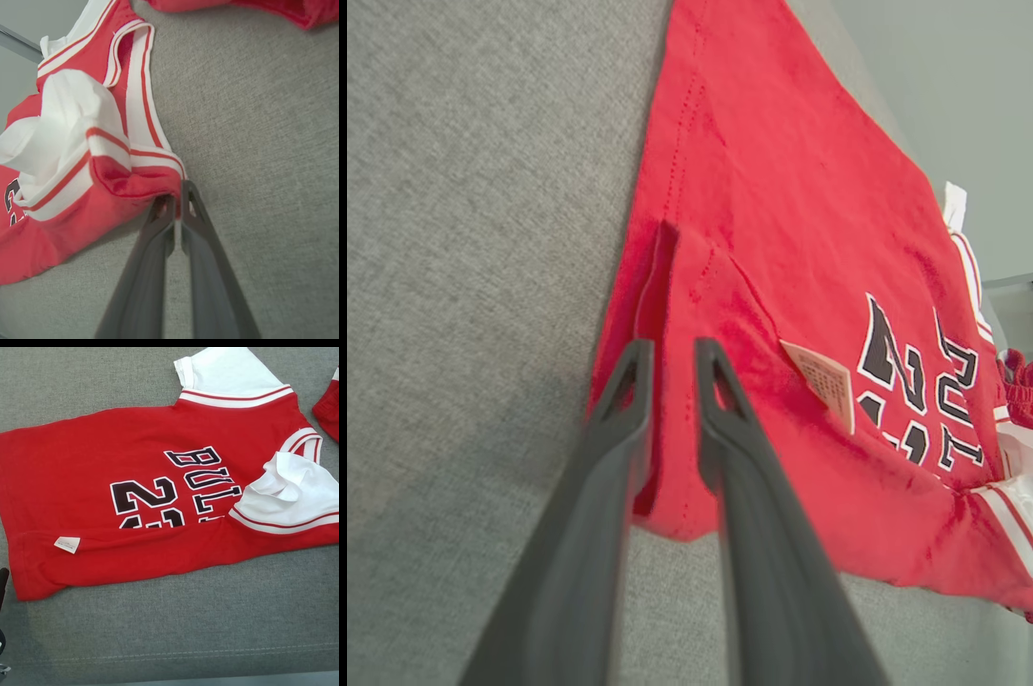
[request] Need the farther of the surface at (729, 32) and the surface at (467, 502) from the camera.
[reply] The surface at (729, 32)
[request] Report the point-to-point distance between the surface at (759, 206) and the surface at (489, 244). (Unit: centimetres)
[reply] About 10.3 centimetres
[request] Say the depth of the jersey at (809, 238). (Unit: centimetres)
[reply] About 19.8 centimetres
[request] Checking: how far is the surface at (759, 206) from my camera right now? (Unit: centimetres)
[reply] About 17.4 centimetres
